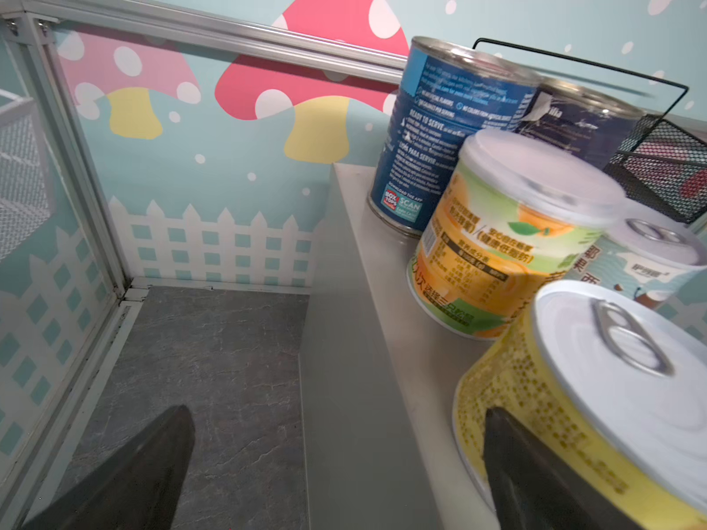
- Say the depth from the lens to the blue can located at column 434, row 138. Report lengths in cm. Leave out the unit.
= 18.9
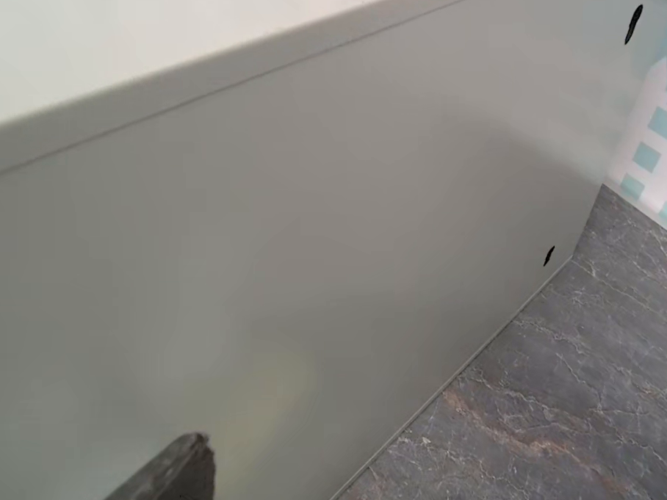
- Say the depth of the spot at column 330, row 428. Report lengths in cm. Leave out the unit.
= 31.0
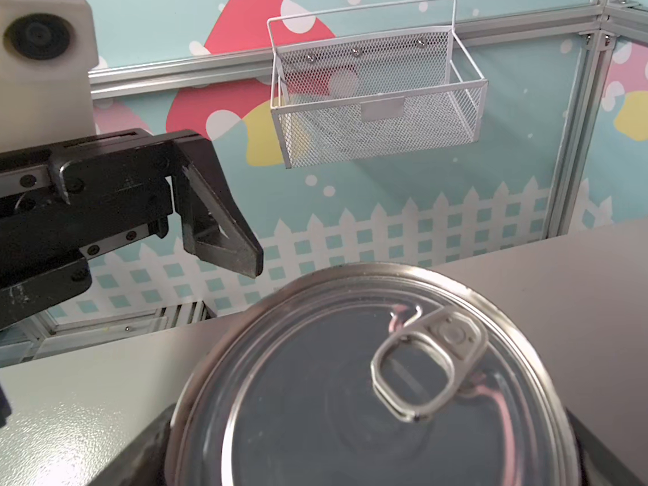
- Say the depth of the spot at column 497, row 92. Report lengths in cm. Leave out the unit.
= 57.9
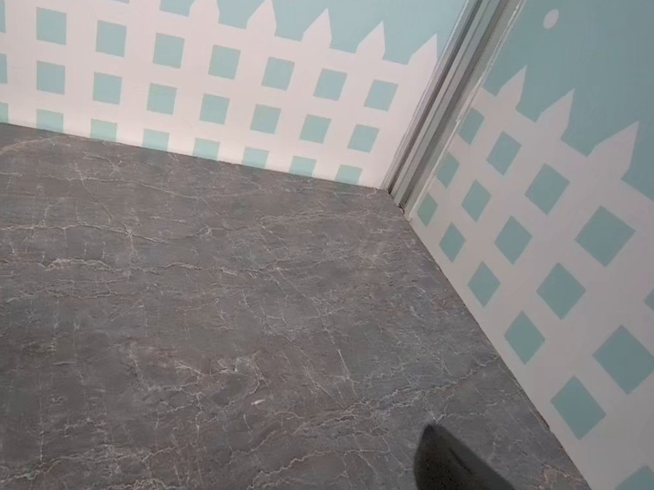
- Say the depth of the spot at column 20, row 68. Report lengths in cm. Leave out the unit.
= 37.6
